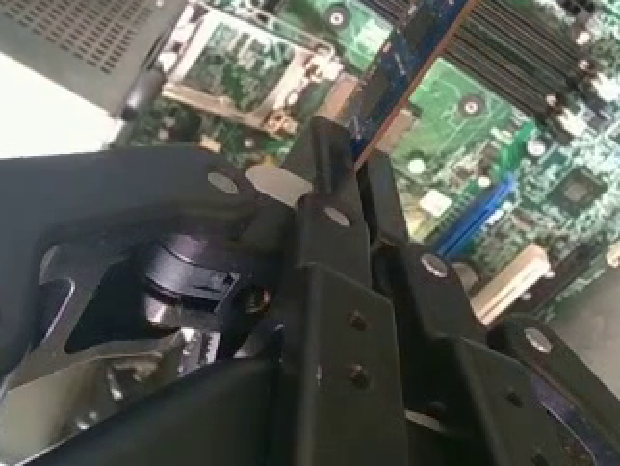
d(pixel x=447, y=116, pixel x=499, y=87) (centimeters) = 2.8
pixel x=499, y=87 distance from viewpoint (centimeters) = 33.7
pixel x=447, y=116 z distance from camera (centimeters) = 35.3
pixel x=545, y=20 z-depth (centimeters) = 32.0
